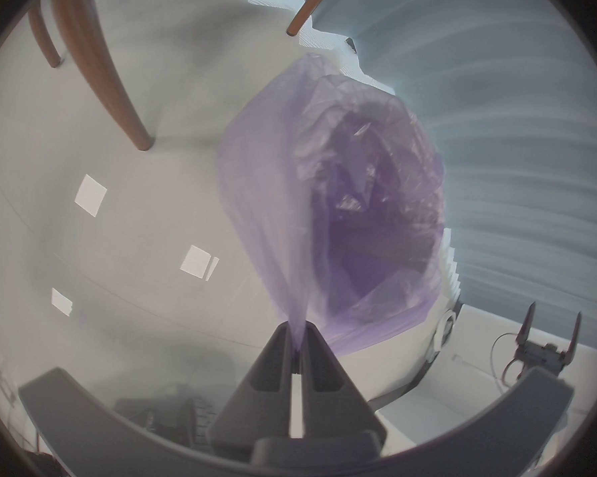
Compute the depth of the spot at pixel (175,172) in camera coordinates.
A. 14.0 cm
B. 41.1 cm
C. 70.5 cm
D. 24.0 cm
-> D
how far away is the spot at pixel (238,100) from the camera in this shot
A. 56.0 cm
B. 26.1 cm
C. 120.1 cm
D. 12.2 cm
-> B
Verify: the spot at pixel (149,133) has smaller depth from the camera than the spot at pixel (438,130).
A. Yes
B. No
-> A
